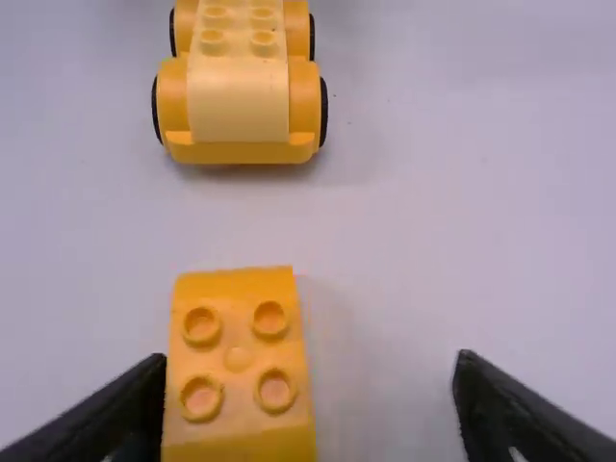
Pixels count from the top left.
First claim: the black wheel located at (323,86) is not nearer the camera than the yellow block located at (238,403). Second claim: the yellow block located at (238,403) is not nearer the camera than the black wheel. Which is accurate, the second claim or the first claim?
the first claim
Suppose the black wheel and the yellow block located at (238,403) traded spots. Would the black wheel then be farther from the camera than the yellow block located at (238,403)?
no
